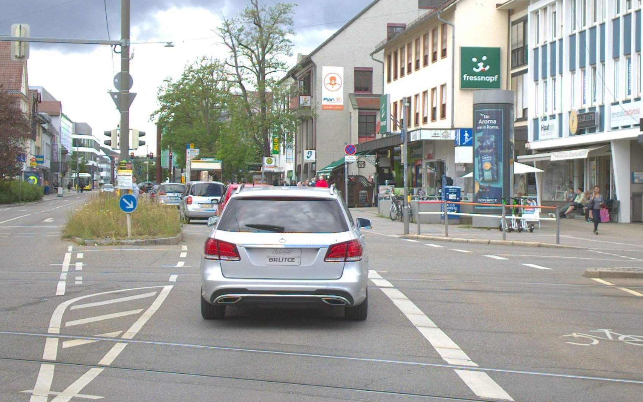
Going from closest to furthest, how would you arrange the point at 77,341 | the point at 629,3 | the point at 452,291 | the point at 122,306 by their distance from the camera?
the point at 77,341 → the point at 122,306 → the point at 452,291 → the point at 629,3

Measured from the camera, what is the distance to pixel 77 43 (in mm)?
37309

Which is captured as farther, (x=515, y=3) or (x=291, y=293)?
(x=515, y=3)

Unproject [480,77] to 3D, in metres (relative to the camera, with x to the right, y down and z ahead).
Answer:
(7.60, -5.88, 61.60)

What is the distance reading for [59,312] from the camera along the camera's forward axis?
15.5 m

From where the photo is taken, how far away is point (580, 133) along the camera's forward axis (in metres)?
53.6

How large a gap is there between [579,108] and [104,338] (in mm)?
42864

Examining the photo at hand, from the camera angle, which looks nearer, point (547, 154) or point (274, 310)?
point (274, 310)

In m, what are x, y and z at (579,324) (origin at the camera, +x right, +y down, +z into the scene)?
(2.89, 1.38, 14.50)

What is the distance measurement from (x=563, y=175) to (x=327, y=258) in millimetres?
47017

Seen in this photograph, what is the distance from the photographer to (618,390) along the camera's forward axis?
1003cm

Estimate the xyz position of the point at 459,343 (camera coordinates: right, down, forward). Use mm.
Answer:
(1383, 1420, 12926)

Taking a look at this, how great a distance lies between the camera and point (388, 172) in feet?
262

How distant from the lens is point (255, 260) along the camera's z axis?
12936 millimetres

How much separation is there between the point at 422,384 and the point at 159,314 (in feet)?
18.6

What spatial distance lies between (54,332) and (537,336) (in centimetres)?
509

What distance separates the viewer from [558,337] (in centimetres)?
1343

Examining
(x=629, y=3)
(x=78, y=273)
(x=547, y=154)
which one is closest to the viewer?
(x=78, y=273)

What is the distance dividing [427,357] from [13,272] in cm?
1191

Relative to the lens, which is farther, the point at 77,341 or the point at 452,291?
the point at 452,291

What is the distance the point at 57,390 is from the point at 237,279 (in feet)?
11.4

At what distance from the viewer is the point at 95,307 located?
1609 centimetres

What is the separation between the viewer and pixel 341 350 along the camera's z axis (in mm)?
12421
